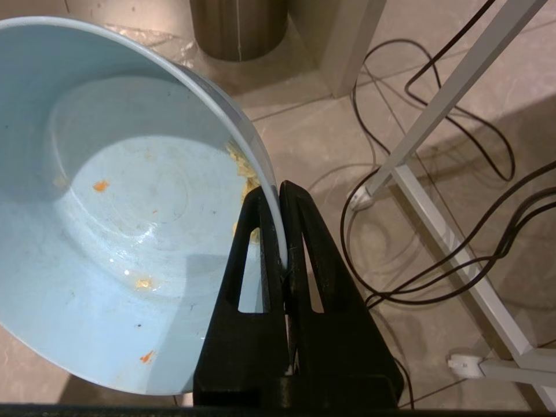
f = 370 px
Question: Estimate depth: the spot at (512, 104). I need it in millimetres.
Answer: Around 853 mm

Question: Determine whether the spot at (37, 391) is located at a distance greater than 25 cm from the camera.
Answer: Yes

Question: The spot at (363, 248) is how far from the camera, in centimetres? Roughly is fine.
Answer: Around 72 cm

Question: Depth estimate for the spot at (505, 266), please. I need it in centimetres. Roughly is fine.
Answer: Around 75 cm

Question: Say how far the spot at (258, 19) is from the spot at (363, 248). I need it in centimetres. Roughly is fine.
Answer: Around 50 cm

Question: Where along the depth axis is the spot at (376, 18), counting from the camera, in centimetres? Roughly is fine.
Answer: Around 64 cm

